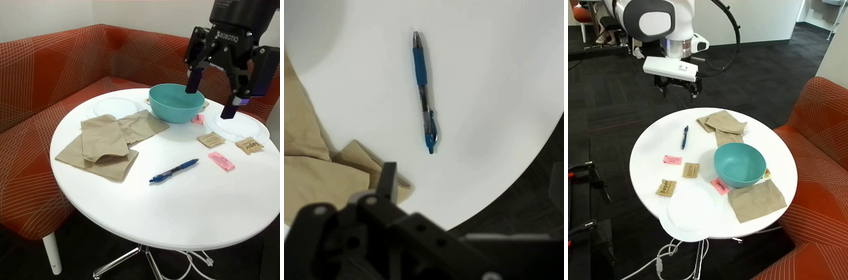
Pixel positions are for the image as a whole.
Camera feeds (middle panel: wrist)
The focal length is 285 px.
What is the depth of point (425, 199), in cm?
39.8
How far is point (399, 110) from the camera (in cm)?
33.4
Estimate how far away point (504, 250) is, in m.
0.090
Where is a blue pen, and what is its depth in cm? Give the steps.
Location: (423, 92)
Edge pixels: (415, 32), (433, 152)
Size in pixels = sqrt((433 - 415)^2 + (152 - 32)^2) = 121 px
Real size ≈ 14.4 cm
Distance = focal length * real size / size in pixels = 285 * 14.4 / 121 = 33.9 cm
